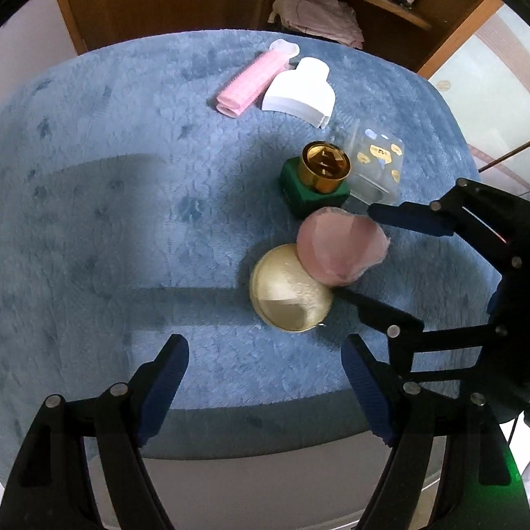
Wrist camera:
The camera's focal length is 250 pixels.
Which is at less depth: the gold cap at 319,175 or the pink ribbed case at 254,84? The gold cap
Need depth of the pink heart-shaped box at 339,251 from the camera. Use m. Around 0.135 metres
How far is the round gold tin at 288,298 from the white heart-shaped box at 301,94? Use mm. Around 152 millimetres
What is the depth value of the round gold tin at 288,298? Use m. Around 0.141 metres
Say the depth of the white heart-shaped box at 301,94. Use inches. Around 6.1 inches
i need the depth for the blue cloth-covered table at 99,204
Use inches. Around 5.6 inches
